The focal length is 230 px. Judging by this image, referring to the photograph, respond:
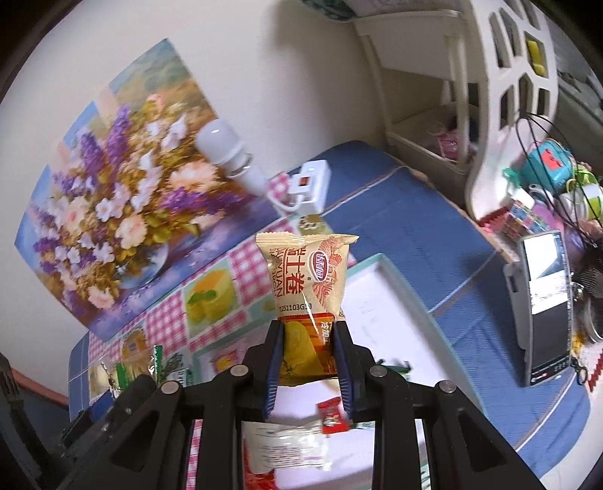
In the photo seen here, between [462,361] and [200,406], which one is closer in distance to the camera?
[200,406]

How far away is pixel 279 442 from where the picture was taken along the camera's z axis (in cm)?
18.0

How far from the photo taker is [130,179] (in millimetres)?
284

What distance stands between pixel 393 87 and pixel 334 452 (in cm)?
67.2

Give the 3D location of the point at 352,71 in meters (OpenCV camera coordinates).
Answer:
(0.097, -0.394, 0.341)

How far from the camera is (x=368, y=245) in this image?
31.2 cm

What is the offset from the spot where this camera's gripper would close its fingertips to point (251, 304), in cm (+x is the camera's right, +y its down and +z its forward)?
(-7.9, 2.1, 20.0)

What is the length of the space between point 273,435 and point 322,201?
0.35 metres

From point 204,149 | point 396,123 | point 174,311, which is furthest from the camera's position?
point 396,123

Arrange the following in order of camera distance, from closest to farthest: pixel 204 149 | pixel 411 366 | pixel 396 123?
pixel 204 149, pixel 411 366, pixel 396 123

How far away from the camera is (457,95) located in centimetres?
20.7

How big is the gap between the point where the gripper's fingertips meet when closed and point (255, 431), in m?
0.16

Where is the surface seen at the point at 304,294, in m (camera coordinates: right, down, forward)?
(0.000, 0.015, 0.117)

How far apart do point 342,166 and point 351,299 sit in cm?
28.1

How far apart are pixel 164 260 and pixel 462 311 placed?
0.48 meters

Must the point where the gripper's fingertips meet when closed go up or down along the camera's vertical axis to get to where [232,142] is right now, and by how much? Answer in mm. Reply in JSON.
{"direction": "up", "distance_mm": 156}

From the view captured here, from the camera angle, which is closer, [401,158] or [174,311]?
[174,311]

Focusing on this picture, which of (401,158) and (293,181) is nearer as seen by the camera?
(293,181)

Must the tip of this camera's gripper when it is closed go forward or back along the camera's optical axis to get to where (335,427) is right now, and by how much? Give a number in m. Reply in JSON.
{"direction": "forward", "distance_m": 0.059}

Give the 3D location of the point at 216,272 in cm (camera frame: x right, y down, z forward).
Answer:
(-16.0, 1.3, 39.3)

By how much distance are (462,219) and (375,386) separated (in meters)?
0.31

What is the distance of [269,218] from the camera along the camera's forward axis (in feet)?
1.31

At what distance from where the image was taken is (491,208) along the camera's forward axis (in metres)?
0.27

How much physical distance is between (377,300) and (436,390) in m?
0.21

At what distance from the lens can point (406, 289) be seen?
0.782ft

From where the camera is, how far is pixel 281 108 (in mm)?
370

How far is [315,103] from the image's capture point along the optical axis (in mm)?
382
